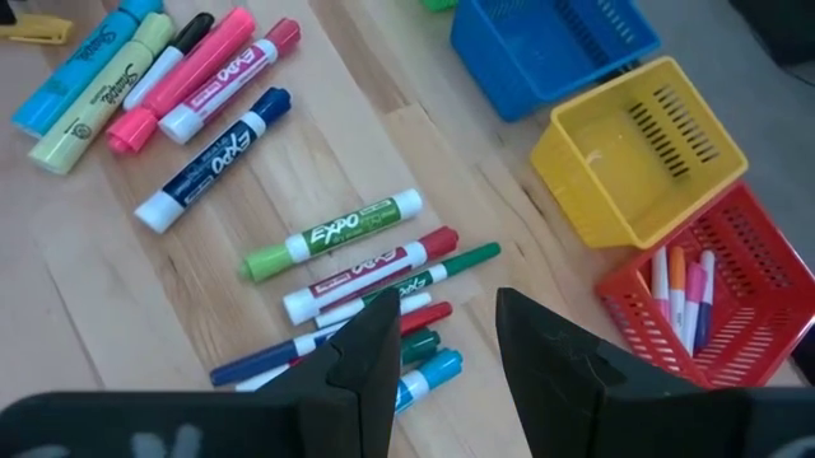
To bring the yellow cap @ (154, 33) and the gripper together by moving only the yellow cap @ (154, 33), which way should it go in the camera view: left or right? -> right
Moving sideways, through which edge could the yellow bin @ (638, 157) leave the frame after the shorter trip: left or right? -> right
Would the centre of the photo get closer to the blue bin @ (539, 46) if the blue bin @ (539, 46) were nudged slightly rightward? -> no
